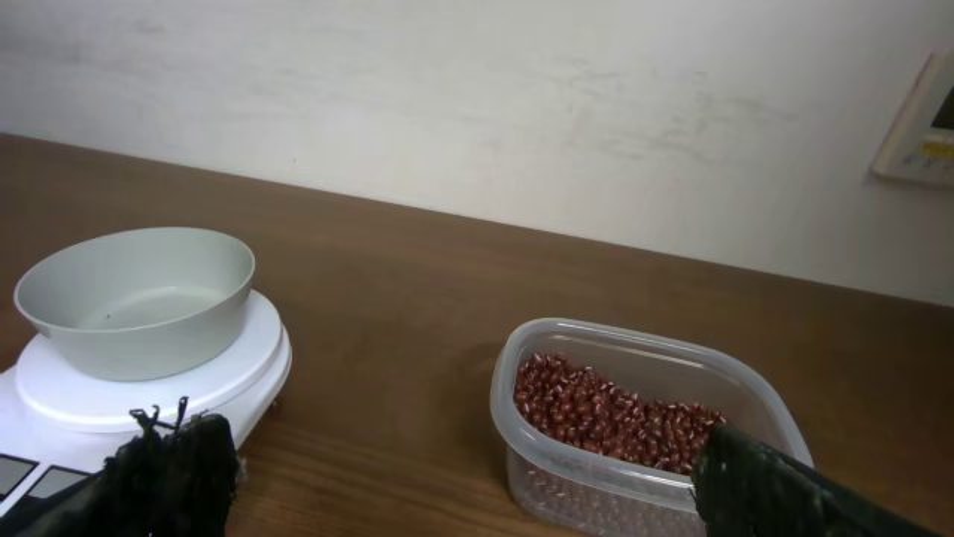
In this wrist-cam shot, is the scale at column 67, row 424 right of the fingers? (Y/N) N
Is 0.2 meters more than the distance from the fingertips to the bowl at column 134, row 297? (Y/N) N
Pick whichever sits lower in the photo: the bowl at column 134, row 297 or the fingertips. In the photo, the fingertips appear lower than the bowl at column 134, row 297.
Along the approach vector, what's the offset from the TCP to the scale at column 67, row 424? 121 millimeters more.
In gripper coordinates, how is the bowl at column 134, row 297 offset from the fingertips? It's 234 millimeters left, 85 millimeters down and 218 millimeters forward.
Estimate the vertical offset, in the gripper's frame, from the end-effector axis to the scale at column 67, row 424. You'd move 108 millimeters down.
